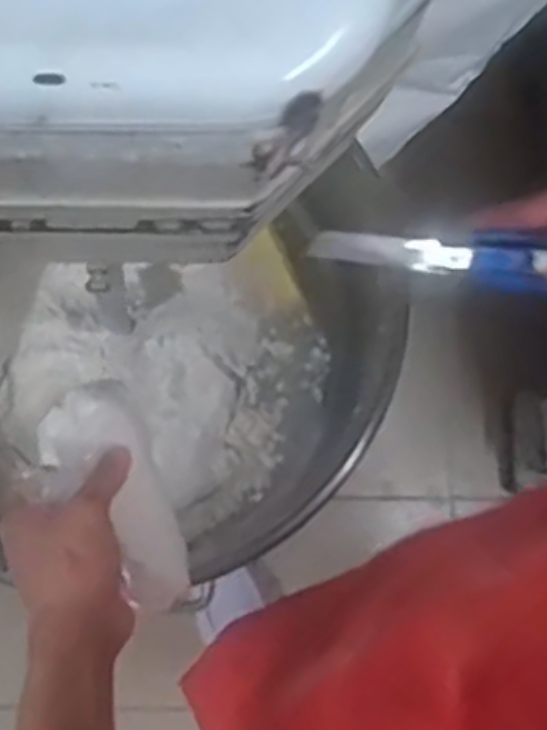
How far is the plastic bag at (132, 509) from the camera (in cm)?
58.4
